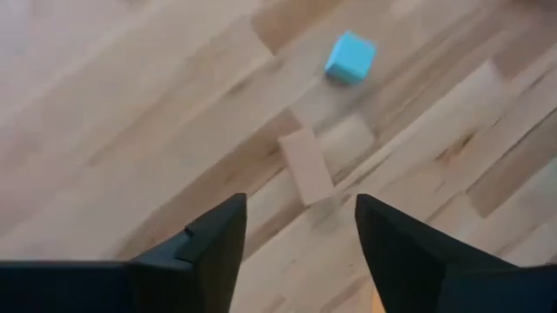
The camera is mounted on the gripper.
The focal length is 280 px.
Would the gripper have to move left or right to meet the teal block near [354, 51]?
right

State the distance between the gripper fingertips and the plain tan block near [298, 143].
0.132m

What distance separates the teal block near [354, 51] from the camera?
0.237m

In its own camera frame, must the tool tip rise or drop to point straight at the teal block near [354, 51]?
up

